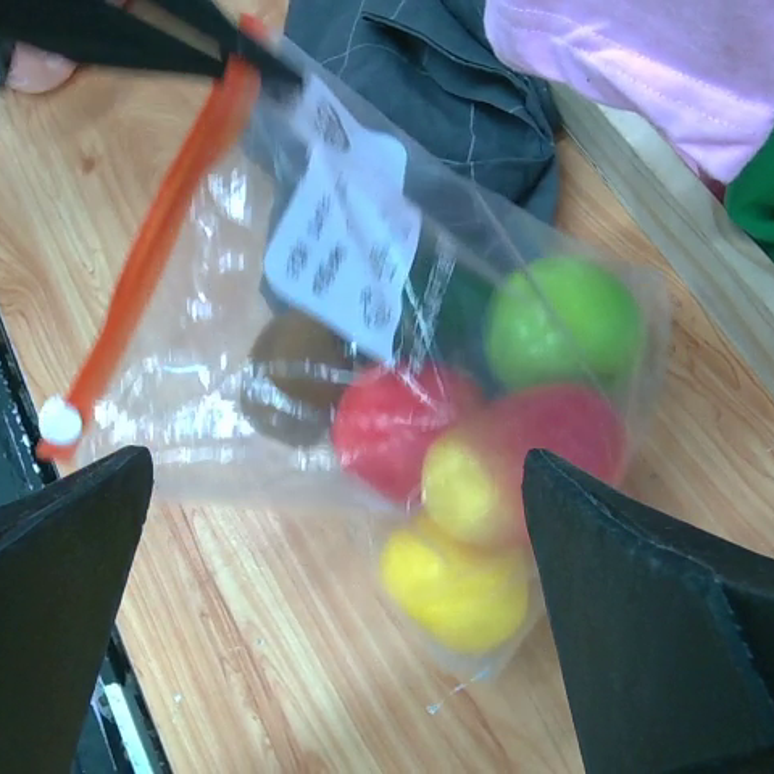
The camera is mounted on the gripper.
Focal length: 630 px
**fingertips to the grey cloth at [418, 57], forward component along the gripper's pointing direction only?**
approx. 14.3 in

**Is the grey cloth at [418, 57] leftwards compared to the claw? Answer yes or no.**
no

